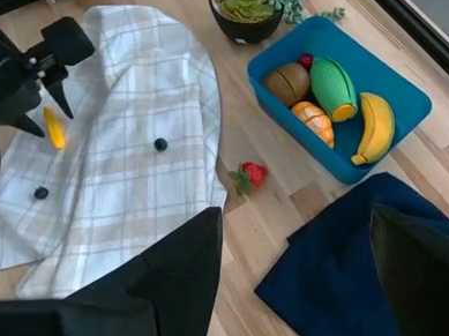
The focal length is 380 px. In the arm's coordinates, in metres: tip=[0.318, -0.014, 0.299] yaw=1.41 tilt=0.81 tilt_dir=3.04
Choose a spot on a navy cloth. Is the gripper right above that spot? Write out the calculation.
Navy cloth: at (319, 288)
Going straight down, the gripper lands at: (293, 304)
Gap right in the image ~ 0.027 m
Gap up in the image ~ 0.016 m
Image right, in the arm's axes = (cos(yaw), sin(yaw)) = (cos(1.41), sin(1.41)) = (0.160, 0.987)
Image up, in the arm's axes = (-sin(yaw), cos(yaw)) = (-0.987, 0.160)
Move = gap right * image right + gap up * image up = 0.027 * (0.160, 0.987) + 0.016 * (-0.987, 0.160) = (-0.011, 0.029) m
Target = tip + move = (0.318, -0.014) + (-0.011, 0.029) = (0.307, 0.015) m
Length of the move = sqrt((-0.011)**2 + 0.029**2) = 0.031 m
Lined up (within 0.02 m)? 0.031 >= 0.02, so no
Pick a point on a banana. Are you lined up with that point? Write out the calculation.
Banana: at (375, 143)
Going straight down, the gripper lands at: (293, 304)
Gap right in the image ~ 0.097 m
Gap up in the image ~ 0.171 m
Image right, in the arm's axes = (cos(yaw), sin(yaw)) = (cos(1.41), sin(1.41)) = (0.160, 0.987)
Image up, in the arm's axes = (-sin(yaw), cos(yaw)) = (-0.987, 0.160)
Move = gap right * image right + gap up * image up = 0.097 * (0.160, 0.987) + 0.171 * (-0.987, 0.160) = (-0.153, 0.123) m
Target = tip + move = (0.318, -0.014) + (-0.153, 0.123) = (0.165, 0.109) m
Length of the move = sqrt((-0.153)**2 + 0.123**2) = 0.196 m
Lined up (within 0.02 m)? 0.196 >= 0.02, so no
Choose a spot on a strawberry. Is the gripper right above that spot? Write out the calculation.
Strawberry: at (249, 176)
Going straight down, the gripper lands at: (293, 304)
Gap right in the image ~ -0.046 m
Gap up in the image ~ 0.132 m
Image right, in the arm's axes = (cos(yaw), sin(yaw)) = (cos(1.41), sin(1.41)) = (0.160, 0.987)
Image up, in the arm's axes = (-sin(yaw), cos(yaw)) = (-0.987, 0.160)
Move = gap right * image right + gap up * image up = -0.046 * (0.160, 0.987) + 0.132 * (-0.987, 0.160) = (-0.138, -0.024) m
Target = tip + move = (0.318, -0.014) + (-0.138, -0.024) = (0.180, -0.038) m
Length of the move = sqrt((-0.138)**2 + (-0.024)**2) = 0.140 m
Lined up (within 0.02 m)? 0.140 >= 0.02, so no
